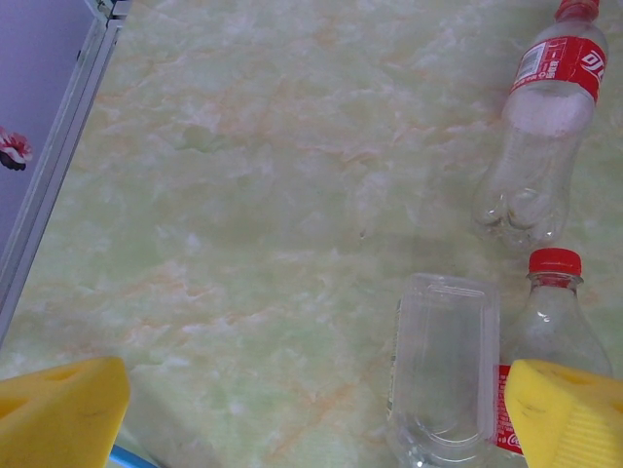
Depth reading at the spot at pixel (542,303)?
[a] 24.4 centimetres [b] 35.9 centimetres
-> [a] 24.4 centimetres
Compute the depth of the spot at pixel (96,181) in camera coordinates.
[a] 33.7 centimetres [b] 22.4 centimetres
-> [a] 33.7 centimetres
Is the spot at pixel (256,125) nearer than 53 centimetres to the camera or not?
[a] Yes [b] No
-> [a] Yes
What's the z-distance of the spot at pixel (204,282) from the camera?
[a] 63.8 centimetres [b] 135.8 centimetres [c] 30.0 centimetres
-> [c] 30.0 centimetres
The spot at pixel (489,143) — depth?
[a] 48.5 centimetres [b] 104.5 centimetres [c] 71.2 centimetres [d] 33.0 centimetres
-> [d] 33.0 centimetres
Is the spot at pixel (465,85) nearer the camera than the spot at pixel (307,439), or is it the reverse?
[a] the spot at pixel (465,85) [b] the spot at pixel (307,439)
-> [b] the spot at pixel (307,439)
